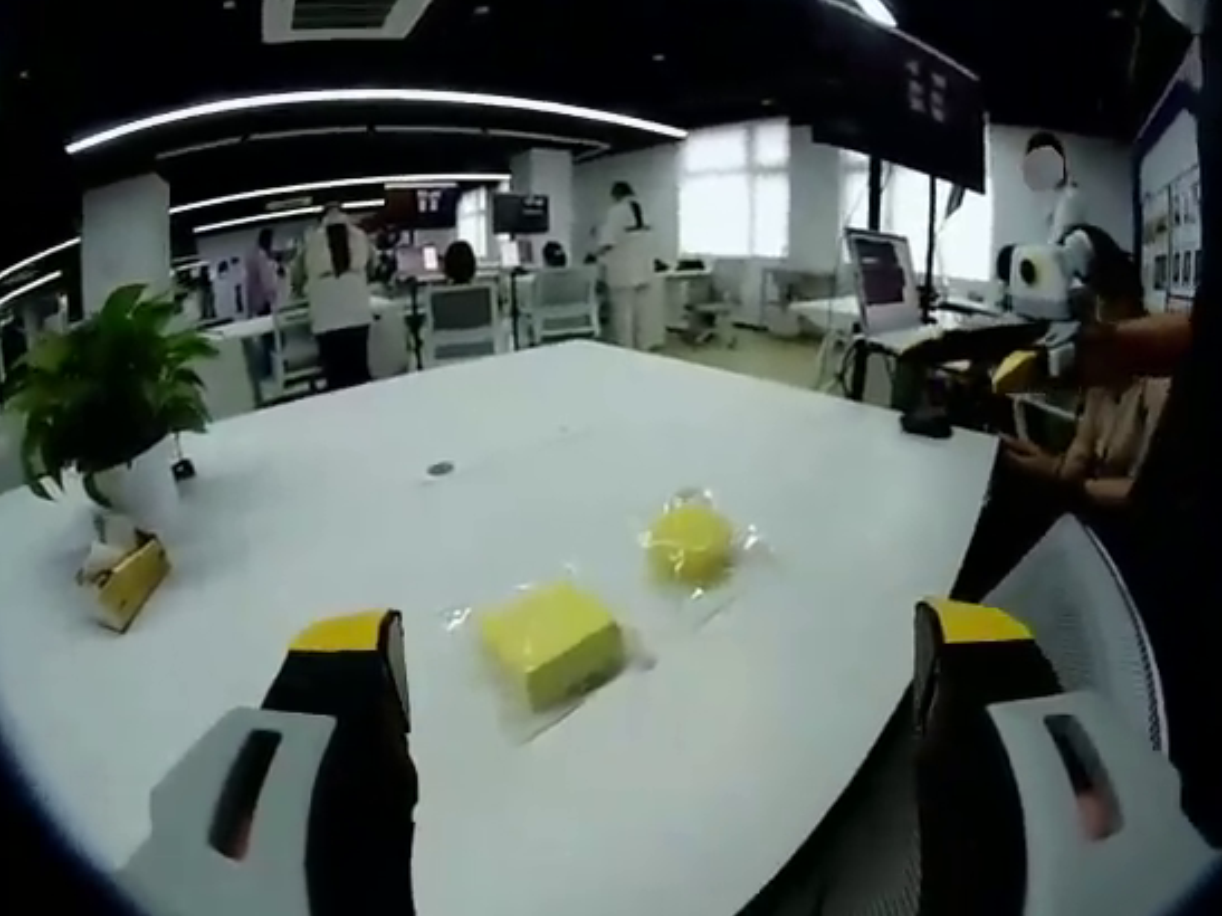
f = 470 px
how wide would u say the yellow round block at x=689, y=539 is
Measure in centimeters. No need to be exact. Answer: 7 cm, roughly.
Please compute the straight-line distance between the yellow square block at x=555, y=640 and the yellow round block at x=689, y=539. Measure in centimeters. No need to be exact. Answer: The distance is about 16 cm.
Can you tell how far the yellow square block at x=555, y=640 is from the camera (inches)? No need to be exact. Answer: Somewhere near 11 in.
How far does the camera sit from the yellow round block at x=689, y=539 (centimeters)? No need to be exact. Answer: Approximately 41 cm.
